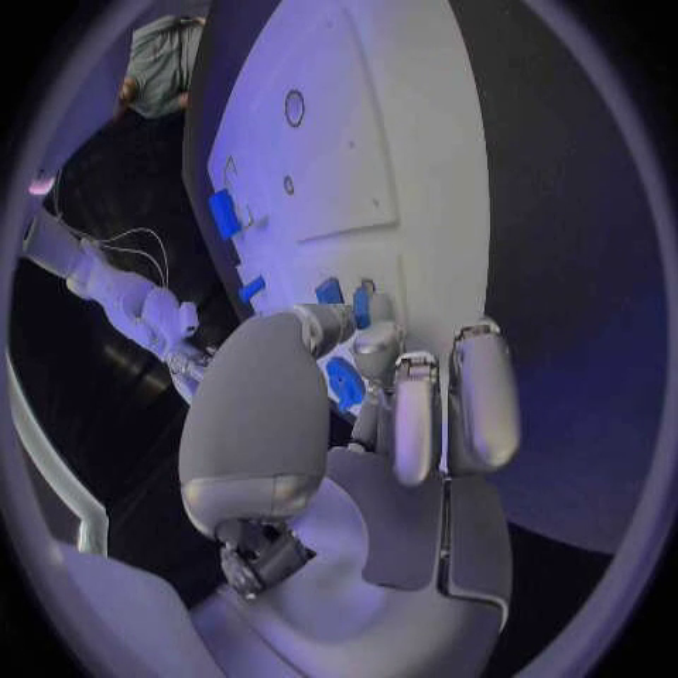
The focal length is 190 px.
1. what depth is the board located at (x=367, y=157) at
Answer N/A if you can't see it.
3.5 in
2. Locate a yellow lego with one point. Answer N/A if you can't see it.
N/A
